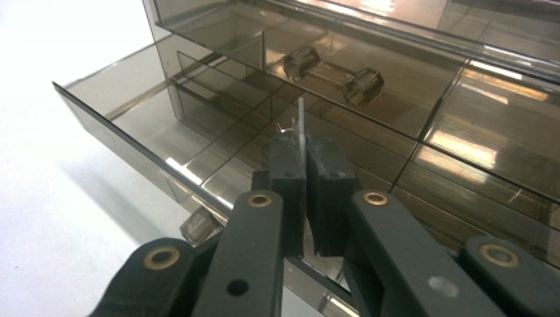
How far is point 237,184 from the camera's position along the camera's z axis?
0.177 metres

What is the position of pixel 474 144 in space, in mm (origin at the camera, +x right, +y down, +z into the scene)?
(63, -4, 91)

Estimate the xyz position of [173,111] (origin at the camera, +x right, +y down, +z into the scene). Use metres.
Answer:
(-0.076, -0.034, 0.206)

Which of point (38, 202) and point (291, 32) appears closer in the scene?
point (291, 32)

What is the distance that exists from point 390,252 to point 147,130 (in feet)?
0.637

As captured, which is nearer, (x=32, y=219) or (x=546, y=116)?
(x=546, y=116)

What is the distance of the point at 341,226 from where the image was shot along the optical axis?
0.259 ft

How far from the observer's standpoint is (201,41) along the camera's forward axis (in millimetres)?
142

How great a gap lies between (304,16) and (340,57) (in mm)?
19

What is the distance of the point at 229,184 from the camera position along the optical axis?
17.7cm

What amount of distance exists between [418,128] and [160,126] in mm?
172

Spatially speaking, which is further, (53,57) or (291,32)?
(53,57)

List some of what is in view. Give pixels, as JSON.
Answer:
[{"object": "clear dumbbell-shaped handle", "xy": [333, 74]}, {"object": "thin clear upright strip", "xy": [301, 128]}]

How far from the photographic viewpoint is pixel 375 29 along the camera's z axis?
8.8 cm

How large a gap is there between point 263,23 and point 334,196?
76mm

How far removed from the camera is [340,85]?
10.7 cm

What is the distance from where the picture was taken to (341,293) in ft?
0.220

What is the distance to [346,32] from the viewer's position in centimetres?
9.4
